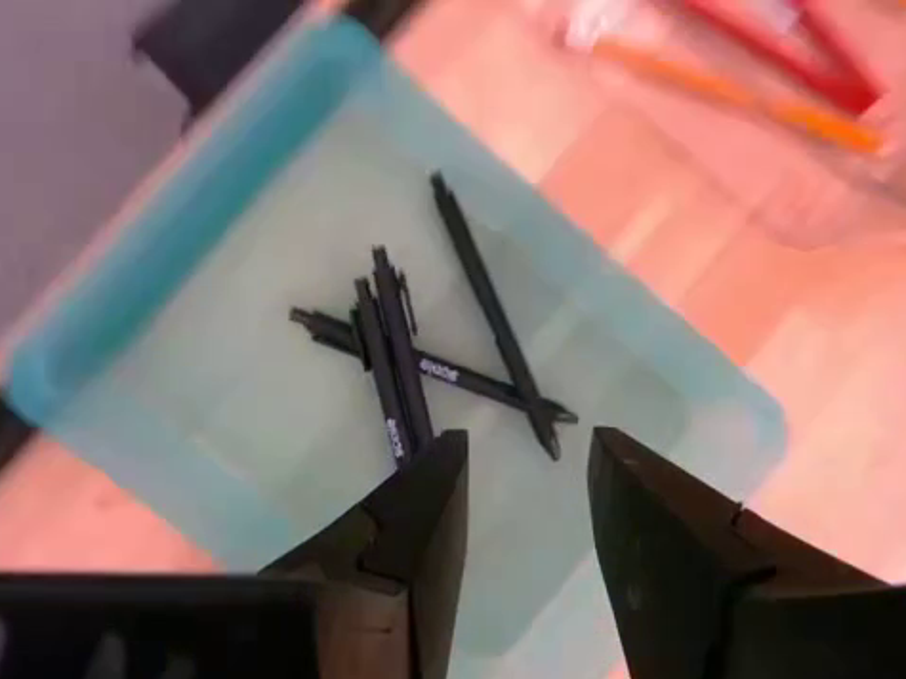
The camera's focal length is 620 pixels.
I'm aiming for the translucent green plastic bin at column 187, row 210: left or right from here? -> I'm going with left.
Along the approach direction, how far is the translucent green plastic bin at column 187, row 210 past the fingertips (centimetres)? -> 16.8 centimetres ahead.
From the end effector's own viewpoint, up or down to point at the translucent green plastic bin at column 187, row 210? -> Shift up.
